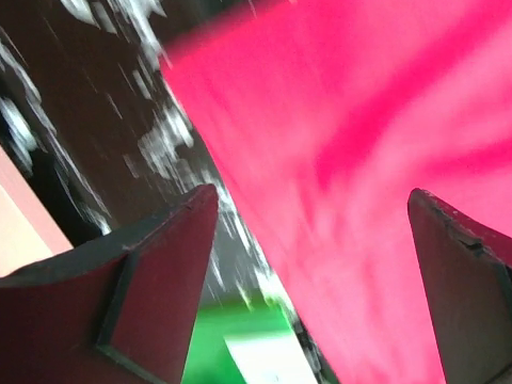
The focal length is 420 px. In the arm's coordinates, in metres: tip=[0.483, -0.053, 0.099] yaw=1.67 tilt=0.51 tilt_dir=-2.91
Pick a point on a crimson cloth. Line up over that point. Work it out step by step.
Crimson cloth: at (469, 61)
Spot straight below the gripper: (325, 125)
Error right in the picture ≈ 0.071 m
Error up in the picture ≈ 0.037 m
Picture right, in the arm's axes = (cos(yaw), sin(yaw)) = (cos(1.67), sin(1.67)) = (-0.099, 0.995)
Picture up, in the arm's axes = (-sin(yaw), cos(yaw)) = (-0.995, -0.099)
Move = error right × picture right + error up × picture up = 0.071 × (-0.099, 0.995) + 0.037 × (-0.995, -0.099) = (-0.044, 0.067) m
Target = tip + move = (0.483, -0.053) + (-0.044, 0.067) = (0.439, 0.014) m
Length of the move = √((-0.044)² + 0.067²) = 0.080 m
Already lined up (within 0.02 m)? 0.080 ≥ 0.02, so no
